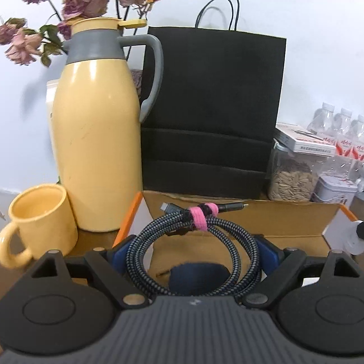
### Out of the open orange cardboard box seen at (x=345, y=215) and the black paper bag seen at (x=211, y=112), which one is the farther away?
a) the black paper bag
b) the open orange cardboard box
a) the black paper bag

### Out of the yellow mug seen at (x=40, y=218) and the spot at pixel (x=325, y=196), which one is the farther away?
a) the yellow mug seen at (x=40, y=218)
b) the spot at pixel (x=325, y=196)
b) the spot at pixel (x=325, y=196)

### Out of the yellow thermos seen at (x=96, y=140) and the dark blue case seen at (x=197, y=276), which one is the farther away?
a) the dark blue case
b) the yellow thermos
b) the yellow thermos

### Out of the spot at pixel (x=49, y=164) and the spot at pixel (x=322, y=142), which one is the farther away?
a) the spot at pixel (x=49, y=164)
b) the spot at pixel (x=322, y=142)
a) the spot at pixel (x=49, y=164)

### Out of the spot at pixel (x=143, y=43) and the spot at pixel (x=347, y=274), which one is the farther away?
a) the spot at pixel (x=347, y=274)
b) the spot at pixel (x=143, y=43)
b) the spot at pixel (x=143, y=43)

